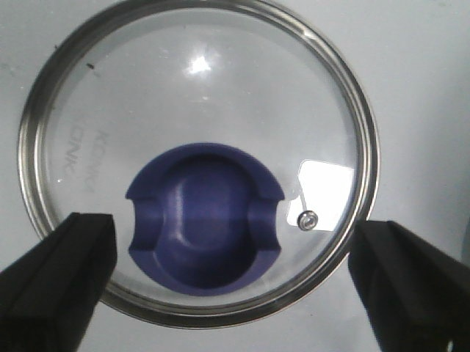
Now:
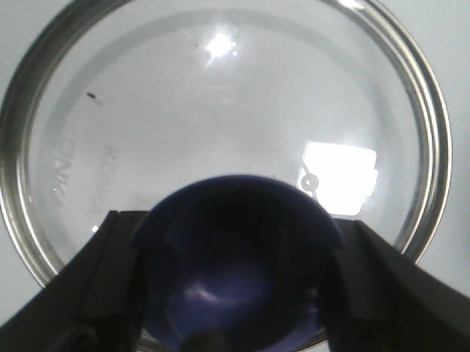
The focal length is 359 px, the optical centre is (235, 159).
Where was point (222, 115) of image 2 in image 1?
[200, 108]
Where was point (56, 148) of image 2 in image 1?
[68, 130]
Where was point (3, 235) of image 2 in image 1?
[17, 202]
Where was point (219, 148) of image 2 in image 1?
[198, 135]
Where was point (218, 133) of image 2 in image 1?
[197, 123]
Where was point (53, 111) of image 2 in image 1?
[67, 100]
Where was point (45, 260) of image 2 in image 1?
[50, 226]
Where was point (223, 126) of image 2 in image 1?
[201, 117]
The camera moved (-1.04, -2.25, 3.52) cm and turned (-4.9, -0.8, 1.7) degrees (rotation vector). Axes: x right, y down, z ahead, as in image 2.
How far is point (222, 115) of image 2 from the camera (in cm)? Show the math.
In image 1: (200, 108)
Lens distortion: small
With the camera's turn undone = (200, 108) rotated by (4.9, 0.8, -1.7) degrees = (203, 77)
Disparity in y = 77 - 115 = -38 px
Pixels from centre = 77 - 159 = -82 px
Depth = (focal length × move down - pixels from centre × move ahead) / disparity = (359 × (-2.25) - (-82) × 3.52) / (-38) = (-807.75 - (-288.64)) / (-38) = -519.11 / (-38) = 13.7 cm
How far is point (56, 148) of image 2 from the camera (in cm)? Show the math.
In image 1: (68, 130)
Lens distortion: small
With the camera's turn undone = (68, 130) rotated by (4.9, 0.8, -1.7) degrees = (71, 104)
Disparity in y = 104 - 148 = -44 px
Pixels from centre = 104 - 159 = -55 px
Depth = (focal length × move down - pixels from centre × move ahead) / disparity = (359 × (-2.25) - (-55) × 3.52) / (-44) = (-807.75 - (-193.6)) / (-44) = -614.15 / (-44) = 14.0 cm
